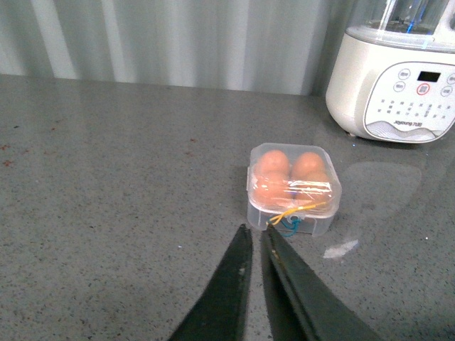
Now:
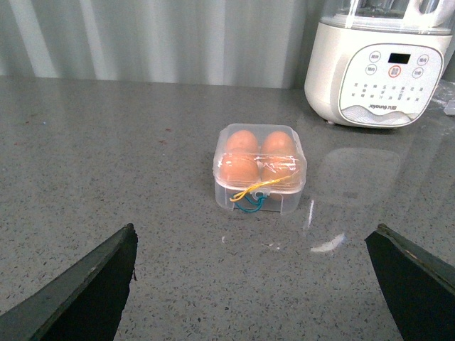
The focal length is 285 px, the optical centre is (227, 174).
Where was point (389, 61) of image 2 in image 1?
[419, 79]
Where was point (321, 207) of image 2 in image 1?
[351, 229]
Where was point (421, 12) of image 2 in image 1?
[452, 28]
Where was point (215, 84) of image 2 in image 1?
[234, 89]
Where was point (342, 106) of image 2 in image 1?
[367, 122]
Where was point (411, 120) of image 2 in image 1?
[435, 137]
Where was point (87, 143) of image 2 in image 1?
[115, 153]
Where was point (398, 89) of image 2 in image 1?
[425, 106]
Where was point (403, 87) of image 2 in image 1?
[430, 105]
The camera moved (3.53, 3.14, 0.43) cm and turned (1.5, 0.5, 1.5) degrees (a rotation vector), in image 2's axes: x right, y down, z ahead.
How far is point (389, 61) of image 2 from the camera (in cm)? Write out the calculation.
In image 1: (419, 79)
Lens distortion: small
Without the rotation = (419, 79) rotated by (-1.5, -0.5, -1.5) degrees = (411, 83)
Shift in x = 411 - 389 = 22 px
Pixels from centre = 411 - 227 = 184 px
Depth = (focal length * move right - pixels from centre * move ahead) / shift = (285 * 3.53 - 184 * 0.43) / 22 = (1006.05 - 79.12) / 22 = 926.93 / 22 = 42.1 cm
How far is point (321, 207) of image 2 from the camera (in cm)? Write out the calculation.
In image 1: (351, 229)
Lens distortion: small
Without the rotation = (351, 229) rotated by (-1.5, -0.5, -1.5) degrees = (350, 233)
Shift in x = 350 - 321 = 29 px
Pixels from centre = 350 - 227 = 123 px
Depth = (focal length * move right - pixels from centre * move ahead) / shift = (285 * 3.53 - 123 * 0.43) / 29 = (1006.05 - 52.89) / 29 = 953.16 / 29 = 32.9 cm
